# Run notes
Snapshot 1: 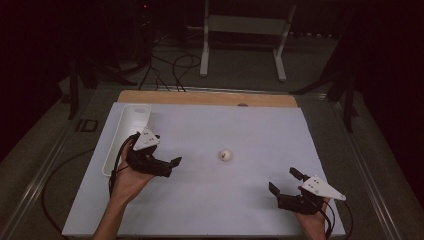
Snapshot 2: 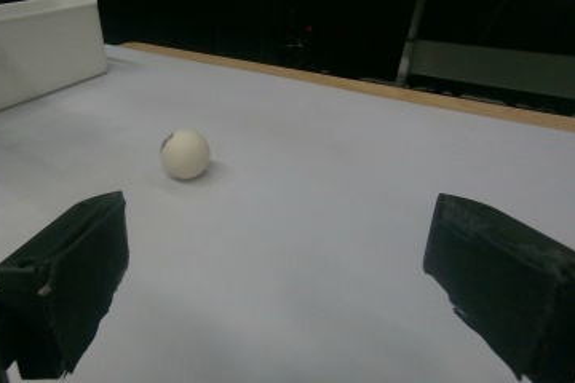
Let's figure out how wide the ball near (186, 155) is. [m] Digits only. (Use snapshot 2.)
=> 0.038
